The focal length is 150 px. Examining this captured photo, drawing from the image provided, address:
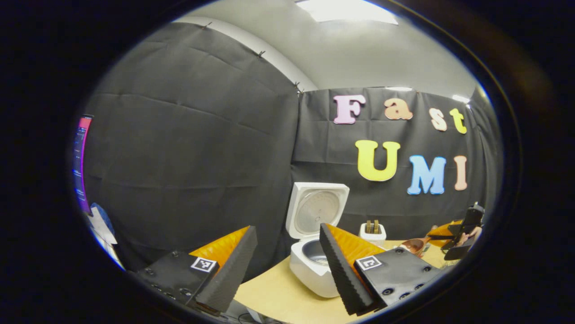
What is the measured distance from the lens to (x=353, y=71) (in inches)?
87.96

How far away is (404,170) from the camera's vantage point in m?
0.78

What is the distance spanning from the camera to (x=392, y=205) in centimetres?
79.2

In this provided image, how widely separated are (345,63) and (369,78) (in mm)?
646

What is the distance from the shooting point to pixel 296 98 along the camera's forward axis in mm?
1432

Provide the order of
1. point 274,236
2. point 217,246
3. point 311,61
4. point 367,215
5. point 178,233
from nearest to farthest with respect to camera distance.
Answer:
1. point 217,246
2. point 178,233
3. point 367,215
4. point 274,236
5. point 311,61

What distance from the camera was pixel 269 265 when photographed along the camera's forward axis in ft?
3.19

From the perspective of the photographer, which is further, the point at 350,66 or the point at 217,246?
the point at 350,66

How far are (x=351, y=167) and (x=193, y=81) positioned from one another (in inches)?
47.22

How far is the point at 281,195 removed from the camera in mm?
1164

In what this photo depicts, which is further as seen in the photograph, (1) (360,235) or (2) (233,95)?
(2) (233,95)

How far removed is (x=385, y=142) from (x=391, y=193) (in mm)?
437

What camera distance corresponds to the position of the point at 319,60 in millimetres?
2239

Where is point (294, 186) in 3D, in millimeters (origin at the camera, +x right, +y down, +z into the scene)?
(25, 88, 487)

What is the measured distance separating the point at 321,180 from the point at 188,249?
1066mm

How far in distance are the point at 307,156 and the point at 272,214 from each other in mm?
624

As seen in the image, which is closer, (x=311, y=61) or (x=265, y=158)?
(x=265, y=158)

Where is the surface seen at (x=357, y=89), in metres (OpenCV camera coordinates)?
(0.706, -0.857, 1.145)

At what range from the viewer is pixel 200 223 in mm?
578

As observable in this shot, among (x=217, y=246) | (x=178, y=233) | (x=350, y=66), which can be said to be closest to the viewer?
(x=217, y=246)

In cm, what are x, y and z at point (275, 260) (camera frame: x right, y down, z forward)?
(-11.5, 100.7, 104.4)

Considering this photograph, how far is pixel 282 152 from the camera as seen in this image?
1.20 metres

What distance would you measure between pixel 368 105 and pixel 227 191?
135.1 centimetres
